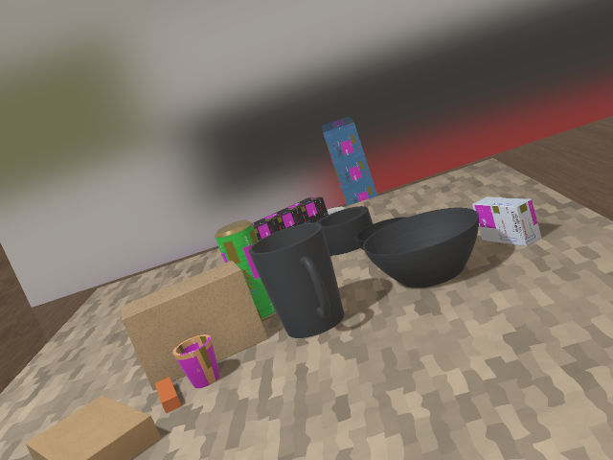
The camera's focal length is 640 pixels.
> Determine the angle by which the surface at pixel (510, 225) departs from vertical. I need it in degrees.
0
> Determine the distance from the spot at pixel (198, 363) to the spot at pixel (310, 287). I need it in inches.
6.1
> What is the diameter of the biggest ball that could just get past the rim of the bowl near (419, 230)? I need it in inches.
5.8
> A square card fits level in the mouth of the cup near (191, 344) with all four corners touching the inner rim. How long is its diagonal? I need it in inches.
1.5
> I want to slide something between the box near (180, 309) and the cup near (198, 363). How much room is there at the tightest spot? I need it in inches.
0.6
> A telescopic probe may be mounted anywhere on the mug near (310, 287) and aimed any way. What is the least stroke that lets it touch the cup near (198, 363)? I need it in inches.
3.4
